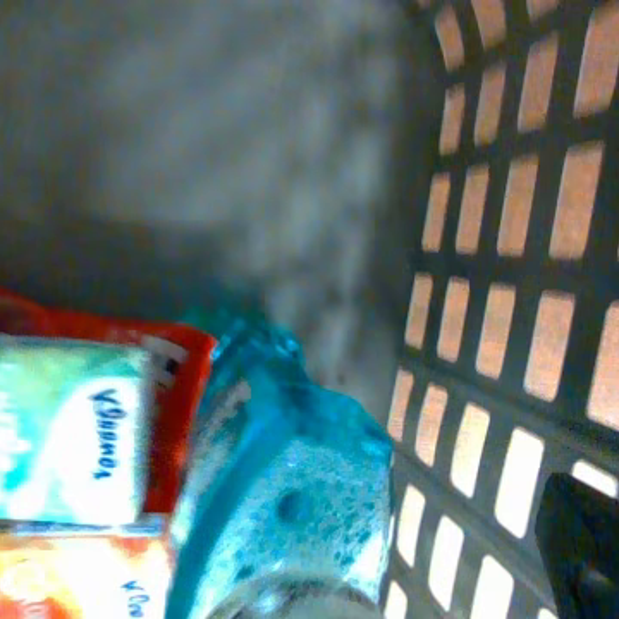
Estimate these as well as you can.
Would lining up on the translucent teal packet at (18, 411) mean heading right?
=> Nope
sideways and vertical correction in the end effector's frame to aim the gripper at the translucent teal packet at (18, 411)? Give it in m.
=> The gripper should go 0.071 metres left and 0.024 metres down.
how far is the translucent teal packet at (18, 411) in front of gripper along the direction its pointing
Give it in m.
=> 0.060 metres ahead.
